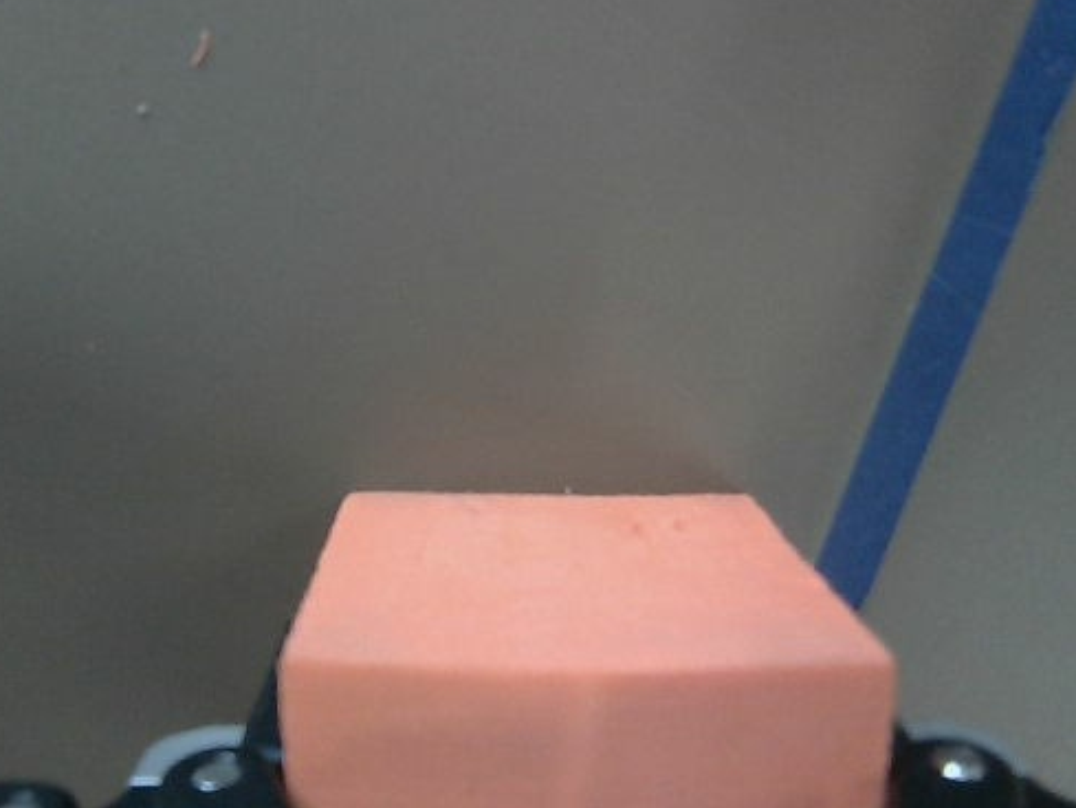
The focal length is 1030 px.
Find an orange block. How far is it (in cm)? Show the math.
Pixel: (586, 721)
Edge pixels: (282, 722), (892, 722)
Size in pixels = 892 − 282 = 610 px
Physical size ≈ 6.3 cm
Distance from the camera = focal length × physical size ÷ size in pixels = 1030 × 6.3 ÷ 610 = 10.6 cm
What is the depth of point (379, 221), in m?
0.154
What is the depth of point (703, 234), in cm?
15.5
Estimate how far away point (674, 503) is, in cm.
16.0
